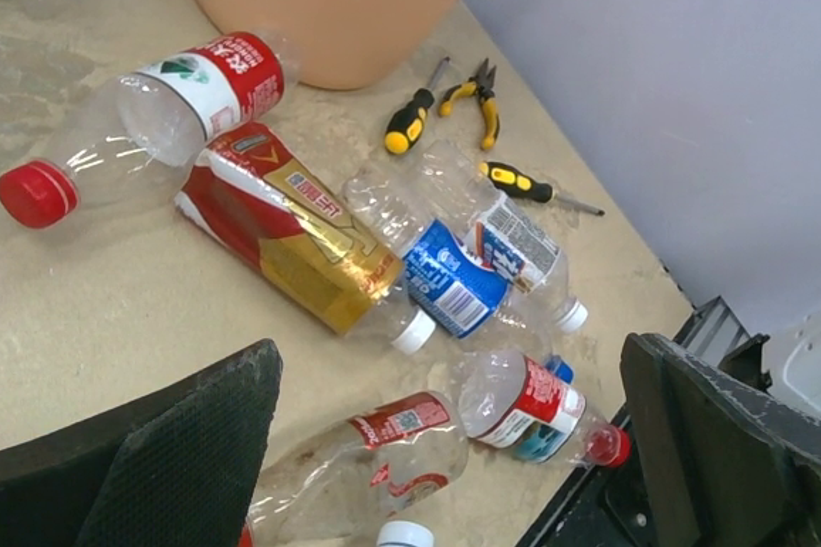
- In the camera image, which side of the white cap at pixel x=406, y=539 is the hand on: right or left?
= right
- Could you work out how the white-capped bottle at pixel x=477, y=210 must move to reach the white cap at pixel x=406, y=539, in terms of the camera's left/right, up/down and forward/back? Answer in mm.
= left 36, down 190, back 149
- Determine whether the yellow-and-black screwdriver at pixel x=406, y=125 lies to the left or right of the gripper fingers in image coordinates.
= left
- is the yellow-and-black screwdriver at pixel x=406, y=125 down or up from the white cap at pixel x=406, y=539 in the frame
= up
